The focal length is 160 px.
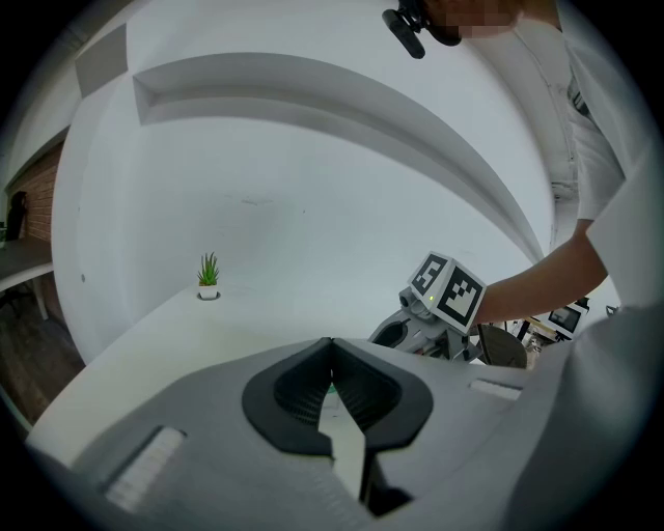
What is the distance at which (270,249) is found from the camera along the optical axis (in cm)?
49.6

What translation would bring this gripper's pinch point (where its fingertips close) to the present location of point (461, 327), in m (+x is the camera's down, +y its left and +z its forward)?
(0.020, -0.139, 0.030)

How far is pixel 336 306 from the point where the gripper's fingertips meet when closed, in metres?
0.422

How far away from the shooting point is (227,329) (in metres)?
0.288

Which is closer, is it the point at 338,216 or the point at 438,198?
the point at 338,216

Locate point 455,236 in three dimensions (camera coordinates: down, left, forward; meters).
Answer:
(-0.138, -0.663, 0.700)

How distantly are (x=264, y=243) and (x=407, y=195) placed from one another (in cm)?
58.2

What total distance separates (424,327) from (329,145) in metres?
0.590

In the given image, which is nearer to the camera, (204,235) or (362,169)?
(204,235)

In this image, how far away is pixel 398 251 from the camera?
2.034 feet

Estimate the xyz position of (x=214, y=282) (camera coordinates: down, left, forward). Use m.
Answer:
(0.056, 0.329, 0.379)

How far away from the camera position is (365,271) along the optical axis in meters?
0.598

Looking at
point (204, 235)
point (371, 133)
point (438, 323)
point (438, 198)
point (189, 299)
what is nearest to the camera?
point (438, 323)

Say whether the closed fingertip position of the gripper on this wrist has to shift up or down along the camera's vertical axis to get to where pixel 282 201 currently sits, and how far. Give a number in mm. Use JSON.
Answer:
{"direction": "up", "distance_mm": 252}

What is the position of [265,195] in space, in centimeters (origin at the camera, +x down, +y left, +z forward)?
(-21.7, 21.3, 45.9)

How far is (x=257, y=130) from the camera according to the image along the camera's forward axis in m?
0.404

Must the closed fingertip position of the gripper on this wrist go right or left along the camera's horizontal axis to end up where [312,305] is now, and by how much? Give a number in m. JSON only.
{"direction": "left", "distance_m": 0.068}

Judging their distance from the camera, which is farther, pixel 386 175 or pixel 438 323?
pixel 386 175

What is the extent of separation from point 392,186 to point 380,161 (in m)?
0.108

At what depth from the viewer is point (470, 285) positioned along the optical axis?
14.5 cm

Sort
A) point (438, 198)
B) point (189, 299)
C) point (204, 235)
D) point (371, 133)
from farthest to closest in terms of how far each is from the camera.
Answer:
point (438, 198)
point (371, 133)
point (204, 235)
point (189, 299)

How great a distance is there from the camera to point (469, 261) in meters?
0.775

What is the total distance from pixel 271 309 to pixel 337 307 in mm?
217

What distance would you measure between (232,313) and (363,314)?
1.269ft

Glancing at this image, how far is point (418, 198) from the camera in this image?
597 mm

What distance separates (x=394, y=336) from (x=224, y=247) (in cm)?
53.5

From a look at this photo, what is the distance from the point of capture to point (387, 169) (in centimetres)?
54.0
